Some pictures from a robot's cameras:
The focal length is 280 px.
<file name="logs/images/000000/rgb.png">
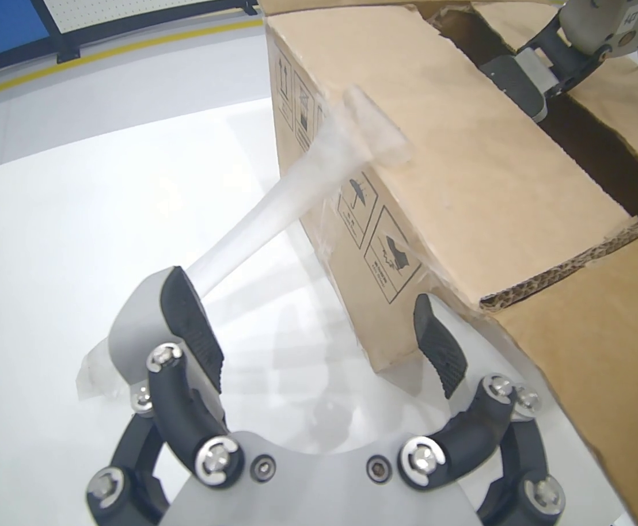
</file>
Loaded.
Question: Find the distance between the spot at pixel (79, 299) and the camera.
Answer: 24.8 cm.

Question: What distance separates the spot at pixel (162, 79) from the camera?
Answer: 147.1 cm.

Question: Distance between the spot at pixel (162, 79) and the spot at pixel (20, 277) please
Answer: 166.8 cm.

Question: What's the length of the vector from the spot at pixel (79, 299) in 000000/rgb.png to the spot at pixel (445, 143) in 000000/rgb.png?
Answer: 32.2 cm.

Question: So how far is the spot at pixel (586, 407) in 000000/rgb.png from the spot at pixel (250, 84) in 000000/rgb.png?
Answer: 176.5 cm.

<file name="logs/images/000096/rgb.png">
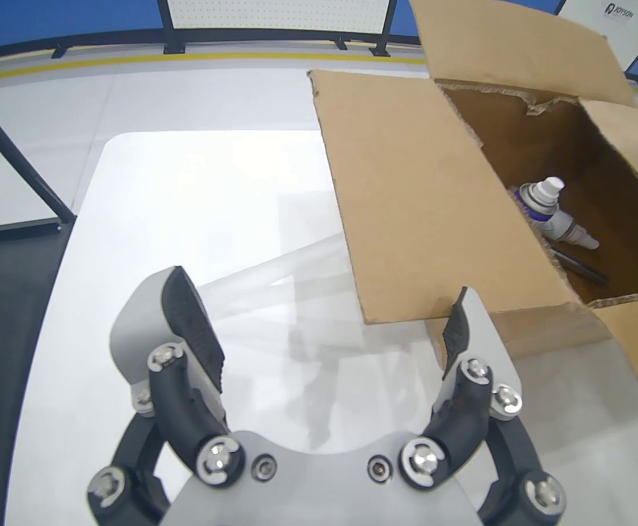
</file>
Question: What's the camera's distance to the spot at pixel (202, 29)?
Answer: 178.6 cm.

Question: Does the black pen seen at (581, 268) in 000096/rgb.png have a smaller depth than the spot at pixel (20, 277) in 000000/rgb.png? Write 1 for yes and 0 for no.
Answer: 0

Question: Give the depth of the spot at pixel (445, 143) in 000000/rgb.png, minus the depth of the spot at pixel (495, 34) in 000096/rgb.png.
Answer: -13.5 cm.

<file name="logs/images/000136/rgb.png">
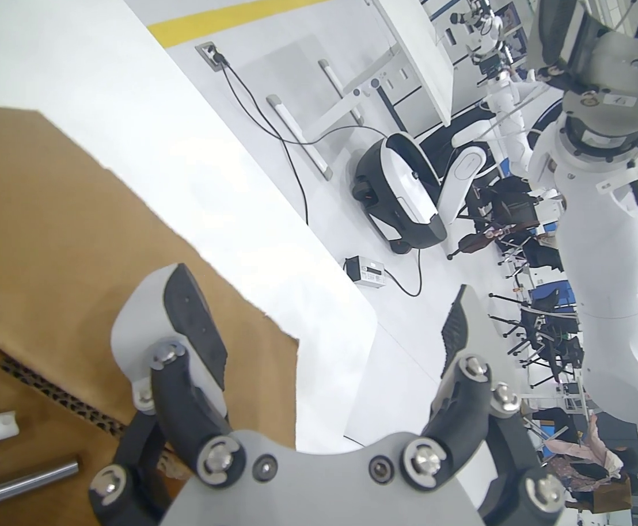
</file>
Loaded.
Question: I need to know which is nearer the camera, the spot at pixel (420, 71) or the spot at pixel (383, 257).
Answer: The spot at pixel (420, 71).

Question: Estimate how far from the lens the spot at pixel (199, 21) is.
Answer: 117.2 cm.

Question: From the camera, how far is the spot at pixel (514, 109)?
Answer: 101.4 cm.

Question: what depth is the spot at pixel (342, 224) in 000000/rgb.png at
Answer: 18.2 cm.

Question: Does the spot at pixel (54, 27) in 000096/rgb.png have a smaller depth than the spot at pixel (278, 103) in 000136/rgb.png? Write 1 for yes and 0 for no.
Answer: 0

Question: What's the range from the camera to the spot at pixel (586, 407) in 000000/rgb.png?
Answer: 7.0 cm.

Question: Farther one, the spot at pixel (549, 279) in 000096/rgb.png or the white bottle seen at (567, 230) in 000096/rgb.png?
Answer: The white bottle seen at (567, 230) in 000096/rgb.png.

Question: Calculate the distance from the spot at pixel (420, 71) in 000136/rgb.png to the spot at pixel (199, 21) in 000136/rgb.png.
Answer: 97.0 cm.

